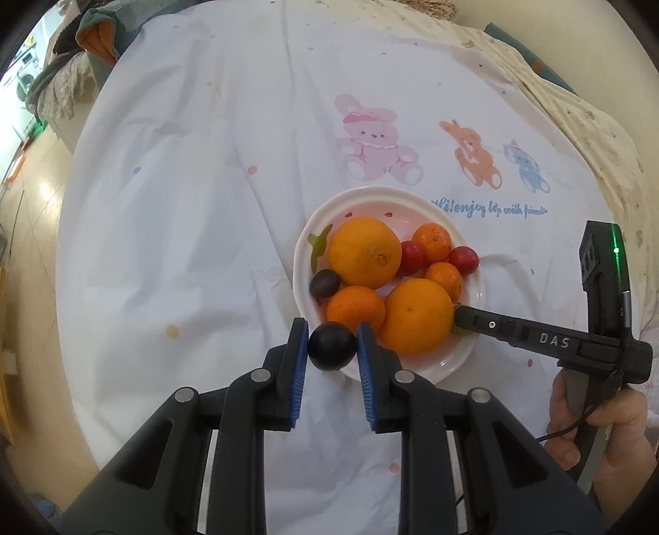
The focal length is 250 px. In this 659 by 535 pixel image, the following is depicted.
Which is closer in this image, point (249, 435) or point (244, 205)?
point (249, 435)

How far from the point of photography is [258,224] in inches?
8.65

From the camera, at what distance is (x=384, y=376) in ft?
0.255

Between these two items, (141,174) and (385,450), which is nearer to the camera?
(385,450)

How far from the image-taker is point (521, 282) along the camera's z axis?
0.268 m

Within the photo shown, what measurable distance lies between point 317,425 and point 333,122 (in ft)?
1.106

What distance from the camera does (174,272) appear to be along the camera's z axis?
0.580 ft

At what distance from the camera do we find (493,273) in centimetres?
26.4

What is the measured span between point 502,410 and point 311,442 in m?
0.160

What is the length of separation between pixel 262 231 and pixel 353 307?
0.345ft

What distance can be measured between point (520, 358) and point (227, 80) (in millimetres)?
532

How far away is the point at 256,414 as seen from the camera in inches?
2.40

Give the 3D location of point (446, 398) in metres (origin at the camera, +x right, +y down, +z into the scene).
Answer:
(0.037, 0.043, 0.067)

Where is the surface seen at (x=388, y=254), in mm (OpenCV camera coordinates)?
(46, -8, 199)

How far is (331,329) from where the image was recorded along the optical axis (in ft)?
0.384

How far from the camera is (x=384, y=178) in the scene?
0.930 feet

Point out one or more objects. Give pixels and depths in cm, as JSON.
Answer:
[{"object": "black plum", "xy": [332, 347], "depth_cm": 11.1}, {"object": "white plate", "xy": [440, 366], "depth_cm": 20.1}, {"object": "cloth-covered table", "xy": [206, 206], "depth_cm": 20.5}, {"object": "dark plum", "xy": [324, 283], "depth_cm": 19.9}]

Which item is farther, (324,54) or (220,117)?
(324,54)
